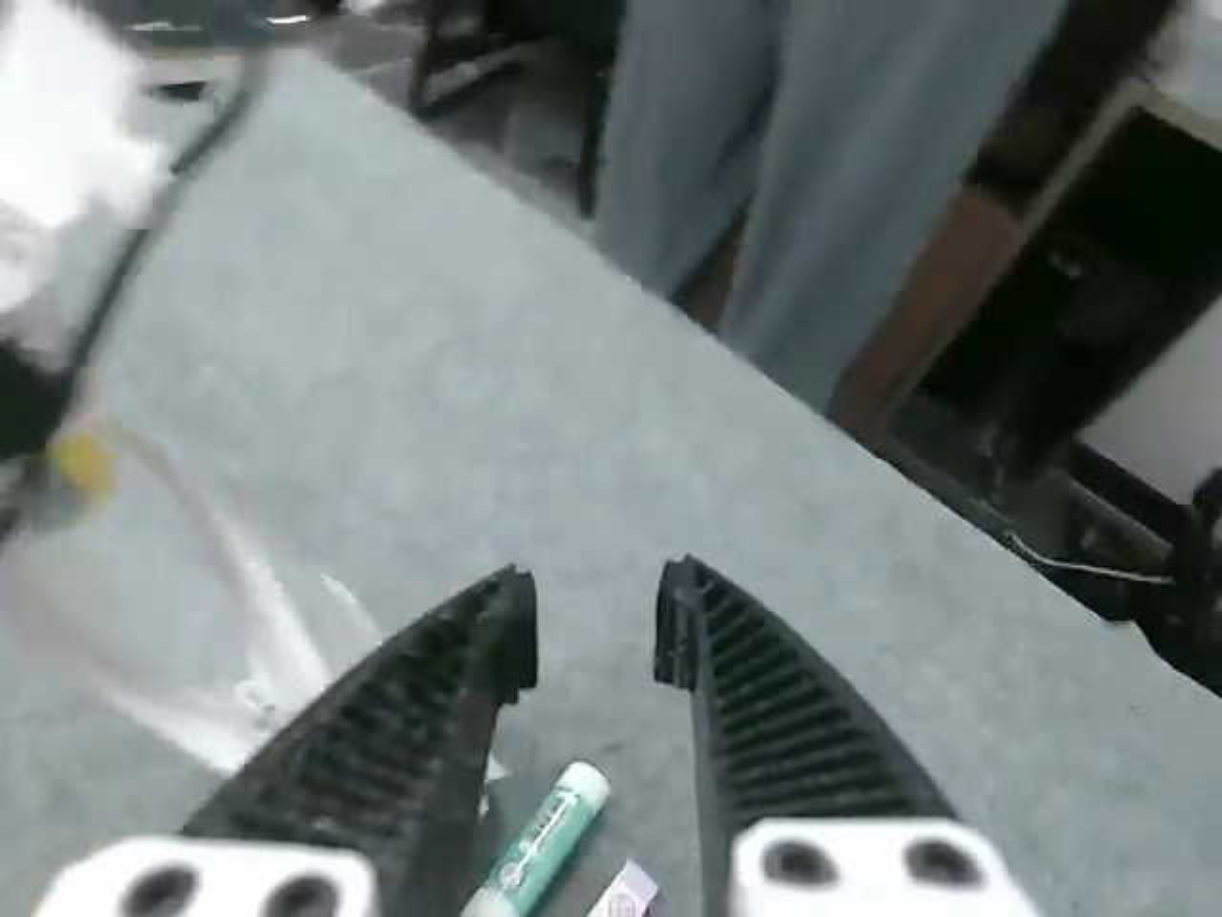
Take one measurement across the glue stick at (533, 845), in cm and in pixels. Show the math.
Physical size ~ 1.9 cm
Opposite edges: (519, 835), (559, 864)
Size in pixels = sqrt((559 - 519)**2 + (864 - 835)**2) = 49 px
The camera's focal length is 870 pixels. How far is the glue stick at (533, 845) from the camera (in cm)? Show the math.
Distance = focal length * physical size / size in pixels = 870 * 1.9 / 49 = 33.7 cm
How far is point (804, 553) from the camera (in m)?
0.46
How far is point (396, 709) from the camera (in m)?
0.10
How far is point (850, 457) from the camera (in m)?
0.51
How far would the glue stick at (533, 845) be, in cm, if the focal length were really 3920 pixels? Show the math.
Distance = focal length * physical size / size in pixels = 3920 * 1.9 / 49 = 152.0 cm
